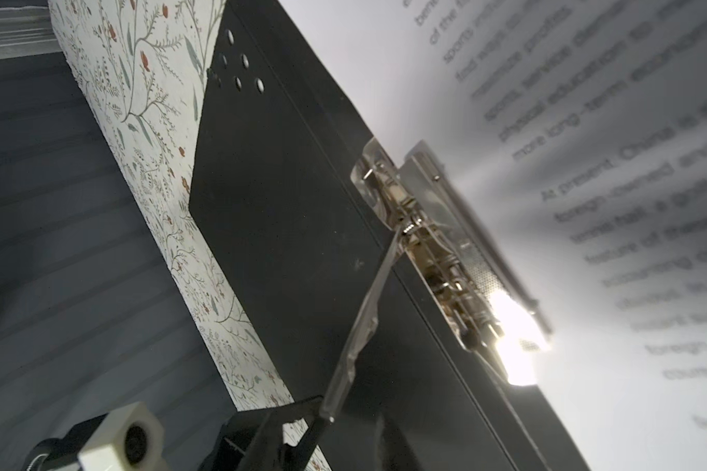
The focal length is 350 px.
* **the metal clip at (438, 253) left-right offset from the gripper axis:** right 4.1 centimetres
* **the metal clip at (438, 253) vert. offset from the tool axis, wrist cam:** up 2.3 centimetres
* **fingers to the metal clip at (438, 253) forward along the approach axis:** 5.0 centimetres
